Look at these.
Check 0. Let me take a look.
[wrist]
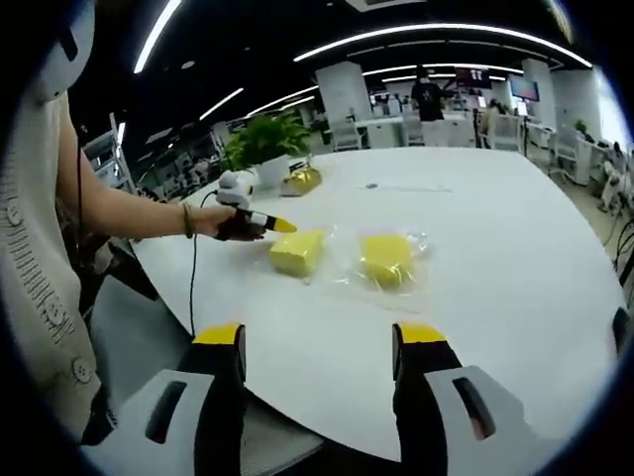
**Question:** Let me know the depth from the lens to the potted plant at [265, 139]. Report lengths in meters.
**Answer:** 0.756

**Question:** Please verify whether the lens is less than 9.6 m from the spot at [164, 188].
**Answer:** Yes.

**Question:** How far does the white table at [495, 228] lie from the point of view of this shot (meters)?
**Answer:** 0.307

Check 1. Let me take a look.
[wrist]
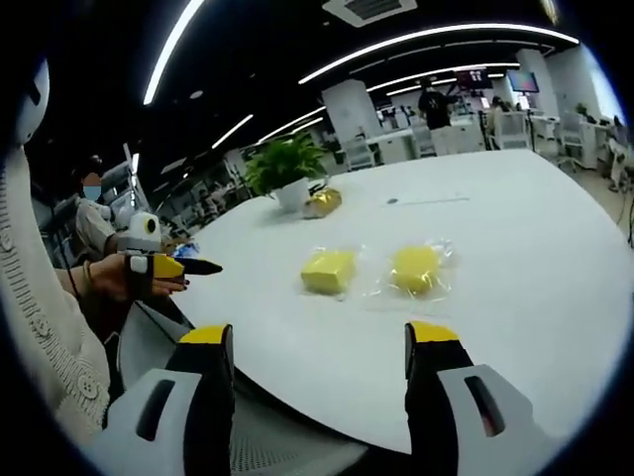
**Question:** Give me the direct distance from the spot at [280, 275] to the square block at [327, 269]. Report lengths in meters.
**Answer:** 0.167

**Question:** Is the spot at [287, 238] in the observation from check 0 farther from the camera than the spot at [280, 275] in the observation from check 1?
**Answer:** No.

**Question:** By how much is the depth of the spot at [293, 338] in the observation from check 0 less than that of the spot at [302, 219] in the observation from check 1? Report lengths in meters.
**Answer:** 0.555

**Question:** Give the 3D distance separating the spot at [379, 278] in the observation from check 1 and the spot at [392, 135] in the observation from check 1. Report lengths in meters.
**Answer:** 3.250

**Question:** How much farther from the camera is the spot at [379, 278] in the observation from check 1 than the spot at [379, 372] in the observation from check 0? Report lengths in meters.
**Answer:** 0.170

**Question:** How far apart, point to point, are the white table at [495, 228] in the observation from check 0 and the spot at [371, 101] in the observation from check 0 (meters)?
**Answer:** 5.561

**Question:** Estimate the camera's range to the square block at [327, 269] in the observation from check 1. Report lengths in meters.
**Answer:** 0.372

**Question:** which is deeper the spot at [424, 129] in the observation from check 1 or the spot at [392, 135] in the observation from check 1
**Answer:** spot at [392, 135] in the observation from check 1

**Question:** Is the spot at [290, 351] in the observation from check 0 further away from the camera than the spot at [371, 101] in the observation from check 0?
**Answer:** No.

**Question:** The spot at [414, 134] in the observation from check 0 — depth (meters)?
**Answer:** 2.617

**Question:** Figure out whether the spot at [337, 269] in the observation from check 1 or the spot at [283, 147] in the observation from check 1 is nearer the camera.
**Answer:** spot at [337, 269] in the observation from check 1

